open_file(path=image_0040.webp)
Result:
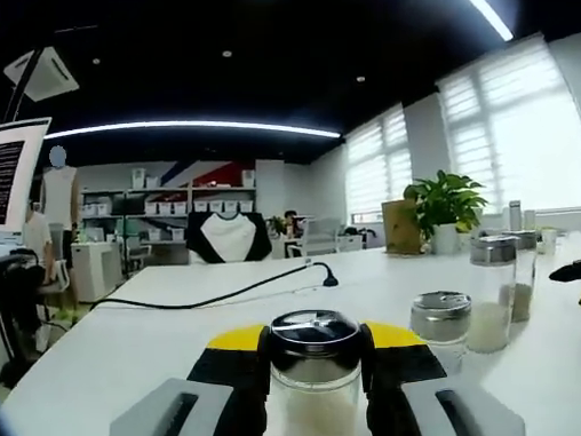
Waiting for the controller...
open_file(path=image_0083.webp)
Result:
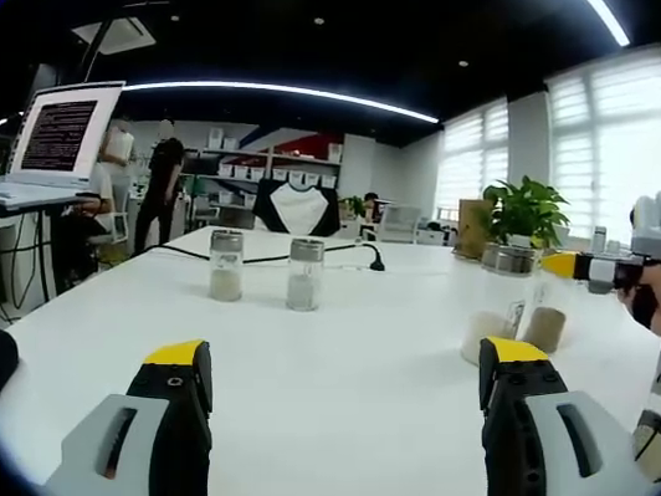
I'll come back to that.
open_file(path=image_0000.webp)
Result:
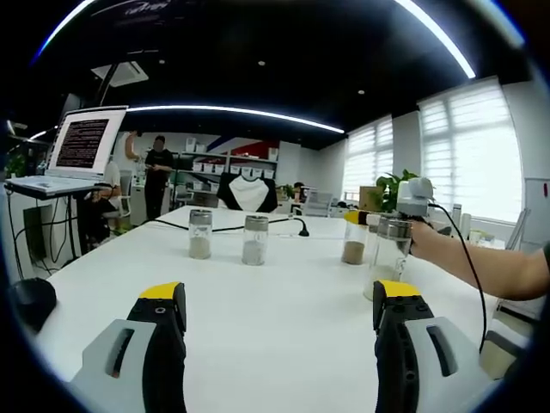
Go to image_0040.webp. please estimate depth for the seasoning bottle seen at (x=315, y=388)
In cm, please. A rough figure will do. 8 centimetres
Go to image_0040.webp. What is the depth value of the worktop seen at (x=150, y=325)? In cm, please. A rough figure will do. 30 centimetres
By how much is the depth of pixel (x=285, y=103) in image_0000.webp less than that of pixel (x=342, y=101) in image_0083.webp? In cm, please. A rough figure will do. 78 centimetres
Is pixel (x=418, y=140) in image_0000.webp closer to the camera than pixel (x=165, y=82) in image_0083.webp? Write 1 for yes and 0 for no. 1
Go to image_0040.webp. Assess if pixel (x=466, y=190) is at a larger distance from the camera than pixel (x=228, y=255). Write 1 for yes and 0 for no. 0
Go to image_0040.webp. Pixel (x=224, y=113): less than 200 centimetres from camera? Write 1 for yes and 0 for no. 0
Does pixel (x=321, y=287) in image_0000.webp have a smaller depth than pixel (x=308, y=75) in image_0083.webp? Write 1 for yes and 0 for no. 1
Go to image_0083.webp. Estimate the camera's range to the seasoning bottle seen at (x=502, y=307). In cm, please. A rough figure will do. 19 centimetres
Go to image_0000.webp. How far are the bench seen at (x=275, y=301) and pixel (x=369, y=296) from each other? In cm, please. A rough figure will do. 13 centimetres
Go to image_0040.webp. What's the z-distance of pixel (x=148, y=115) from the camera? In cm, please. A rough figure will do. 296 centimetres
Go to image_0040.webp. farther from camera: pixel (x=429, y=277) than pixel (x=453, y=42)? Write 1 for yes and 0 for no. 0
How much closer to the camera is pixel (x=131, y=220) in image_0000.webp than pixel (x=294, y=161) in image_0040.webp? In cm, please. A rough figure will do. 313 centimetres
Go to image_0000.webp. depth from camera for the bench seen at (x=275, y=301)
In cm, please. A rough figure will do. 21 centimetres
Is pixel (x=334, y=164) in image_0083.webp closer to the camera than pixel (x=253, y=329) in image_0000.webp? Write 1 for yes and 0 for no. 0
